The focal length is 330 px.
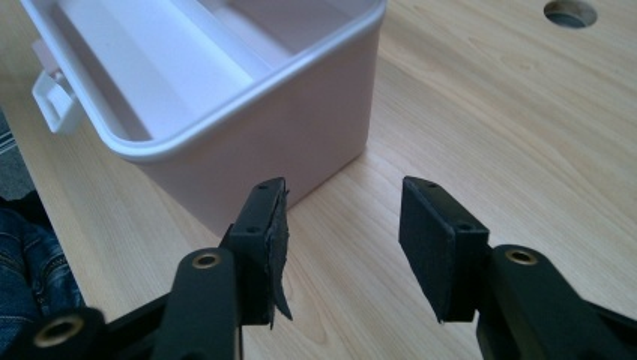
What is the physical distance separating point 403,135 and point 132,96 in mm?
206

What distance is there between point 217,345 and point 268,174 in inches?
6.26

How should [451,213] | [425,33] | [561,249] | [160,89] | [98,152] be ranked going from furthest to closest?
[425,33], [98,152], [561,249], [160,89], [451,213]

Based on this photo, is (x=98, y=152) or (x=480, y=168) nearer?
(x=480, y=168)

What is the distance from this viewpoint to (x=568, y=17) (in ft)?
1.123

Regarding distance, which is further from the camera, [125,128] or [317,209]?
[317,209]

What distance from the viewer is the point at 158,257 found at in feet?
0.823

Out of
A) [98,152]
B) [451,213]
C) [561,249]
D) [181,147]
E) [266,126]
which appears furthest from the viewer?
[98,152]

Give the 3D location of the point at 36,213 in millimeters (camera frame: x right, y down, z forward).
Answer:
(-294, 36, 339)

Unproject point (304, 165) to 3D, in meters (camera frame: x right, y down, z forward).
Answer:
(-0.009, -0.010, 0.225)

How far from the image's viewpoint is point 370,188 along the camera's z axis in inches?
10.37

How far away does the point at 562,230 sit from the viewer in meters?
0.235

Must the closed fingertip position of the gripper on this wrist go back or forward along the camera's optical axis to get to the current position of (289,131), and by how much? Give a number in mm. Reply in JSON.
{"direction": "forward", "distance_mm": 72}

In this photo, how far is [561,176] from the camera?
0.835 ft

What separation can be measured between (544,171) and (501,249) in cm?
23.6

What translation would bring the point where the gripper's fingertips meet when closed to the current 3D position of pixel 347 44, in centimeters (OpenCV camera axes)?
(0.6, -7.3, 4.8)

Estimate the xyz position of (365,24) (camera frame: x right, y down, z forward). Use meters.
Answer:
(0.024, -0.077, 0.161)

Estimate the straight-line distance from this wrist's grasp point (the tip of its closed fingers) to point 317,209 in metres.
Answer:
0.147

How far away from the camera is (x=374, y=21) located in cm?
16.3

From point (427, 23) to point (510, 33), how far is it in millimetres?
84

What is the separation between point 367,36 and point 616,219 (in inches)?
8.94

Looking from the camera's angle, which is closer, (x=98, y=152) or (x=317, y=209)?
(x=317, y=209)

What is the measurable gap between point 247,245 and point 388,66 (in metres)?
0.297

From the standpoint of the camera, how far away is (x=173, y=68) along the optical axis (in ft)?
0.656

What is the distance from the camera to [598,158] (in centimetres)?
25.8

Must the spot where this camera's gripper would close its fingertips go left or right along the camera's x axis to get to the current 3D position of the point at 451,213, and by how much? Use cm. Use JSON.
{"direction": "right", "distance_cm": 2.3}

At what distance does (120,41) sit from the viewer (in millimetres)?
216
